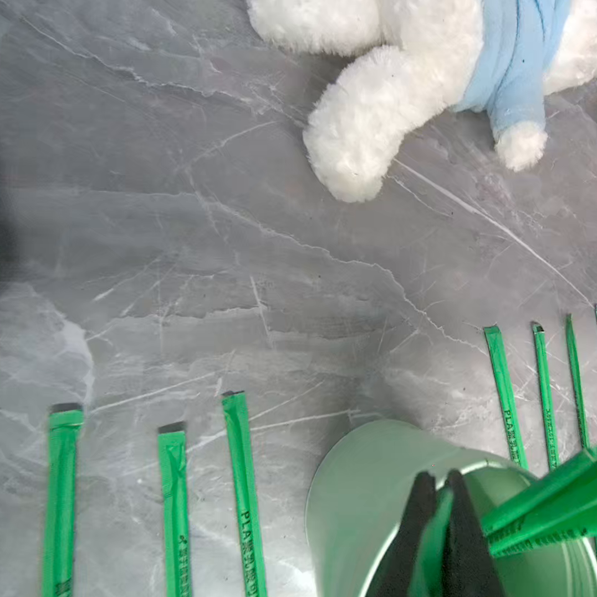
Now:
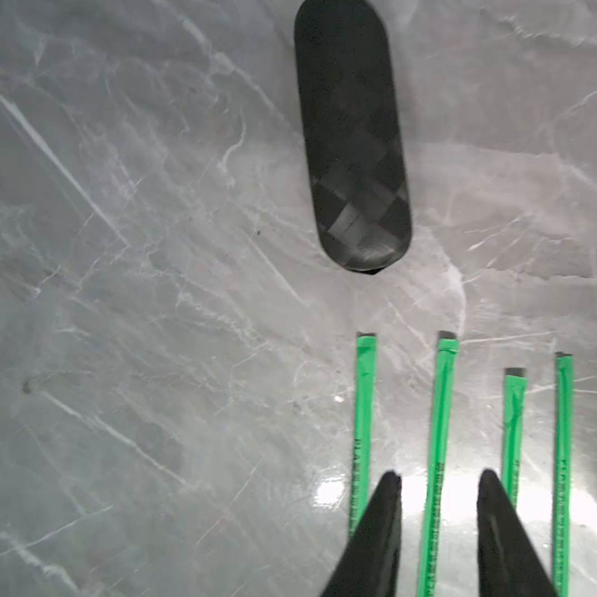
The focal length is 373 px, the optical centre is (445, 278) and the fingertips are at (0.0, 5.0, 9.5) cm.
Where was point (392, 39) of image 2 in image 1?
out of view
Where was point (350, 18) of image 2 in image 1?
out of view
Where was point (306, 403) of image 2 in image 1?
out of view
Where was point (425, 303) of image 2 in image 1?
[28, 376]
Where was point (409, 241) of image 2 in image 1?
out of view
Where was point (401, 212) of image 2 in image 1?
out of view
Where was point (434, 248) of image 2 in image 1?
[39, 306]
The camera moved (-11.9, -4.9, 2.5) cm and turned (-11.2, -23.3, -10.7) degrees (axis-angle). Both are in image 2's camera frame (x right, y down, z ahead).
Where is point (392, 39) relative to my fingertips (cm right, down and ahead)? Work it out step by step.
Match in image 1: out of view, so can't triangulate
Estimated depth: about 25.9 cm
Right of the camera: about -3.6 cm
Down from the camera: about -15.6 cm
Offset = (right, down, depth) - fingertips = (-3.6, -15.6, 25.9) - (0.0, 5.0, 9.5) = (-3.6, -20.6, 16.4) cm
Between the fingers? no
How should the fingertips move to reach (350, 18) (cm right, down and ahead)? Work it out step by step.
Match in image 1: out of view, so can't triangulate
Estimated depth: about 23.0 cm
Right of the camera: about -5.8 cm
Down from the camera: about -15.0 cm
Offset = (right, down, depth) - fingertips = (-5.8, -15.0, 23.0) - (0.0, 5.0, 9.5) = (-5.8, -20.0, 13.5) cm
Between the fingers? no
